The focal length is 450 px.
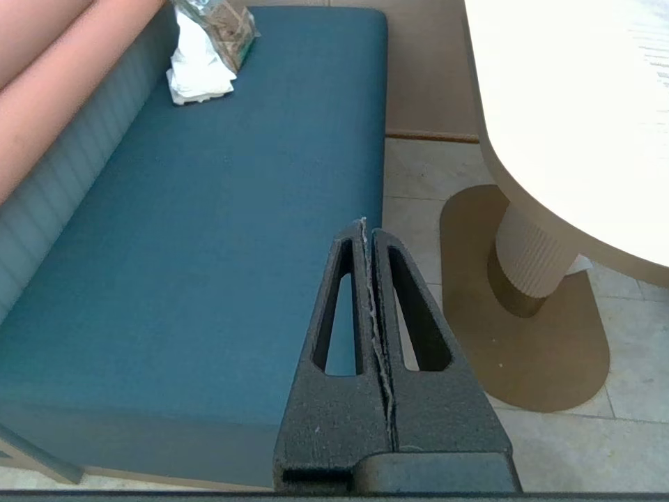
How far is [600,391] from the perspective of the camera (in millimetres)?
1084

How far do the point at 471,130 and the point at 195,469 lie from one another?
1.449 m

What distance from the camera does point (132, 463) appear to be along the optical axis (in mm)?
736

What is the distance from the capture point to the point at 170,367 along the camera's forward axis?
564 millimetres

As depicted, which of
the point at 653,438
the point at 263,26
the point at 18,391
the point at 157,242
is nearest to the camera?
the point at 18,391

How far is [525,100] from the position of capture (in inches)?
17.33

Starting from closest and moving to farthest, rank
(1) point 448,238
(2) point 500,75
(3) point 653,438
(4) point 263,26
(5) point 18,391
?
(2) point 500,75, (5) point 18,391, (3) point 653,438, (4) point 263,26, (1) point 448,238

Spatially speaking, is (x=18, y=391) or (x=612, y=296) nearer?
(x=18, y=391)

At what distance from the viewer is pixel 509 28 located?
0.541 meters

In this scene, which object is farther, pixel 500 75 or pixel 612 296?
pixel 612 296

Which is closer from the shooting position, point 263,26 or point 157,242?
point 157,242

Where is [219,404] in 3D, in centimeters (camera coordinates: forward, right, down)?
(53.7, -13.8, 18.3)

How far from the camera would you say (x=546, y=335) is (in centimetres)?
117.1

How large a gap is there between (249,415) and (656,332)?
3.767 feet

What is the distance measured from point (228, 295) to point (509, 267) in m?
0.776

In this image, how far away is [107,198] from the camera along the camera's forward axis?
0.768m

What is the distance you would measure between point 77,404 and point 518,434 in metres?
0.889

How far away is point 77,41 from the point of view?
0.669 meters

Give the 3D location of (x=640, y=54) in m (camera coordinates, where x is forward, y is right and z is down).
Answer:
(0.506, 0.334, -0.216)

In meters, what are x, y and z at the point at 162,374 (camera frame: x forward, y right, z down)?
(0.558, -0.215, 0.154)

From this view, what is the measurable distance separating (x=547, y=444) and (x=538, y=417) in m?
0.061

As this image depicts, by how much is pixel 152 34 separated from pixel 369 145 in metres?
0.523

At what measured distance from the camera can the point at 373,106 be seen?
96.9 cm
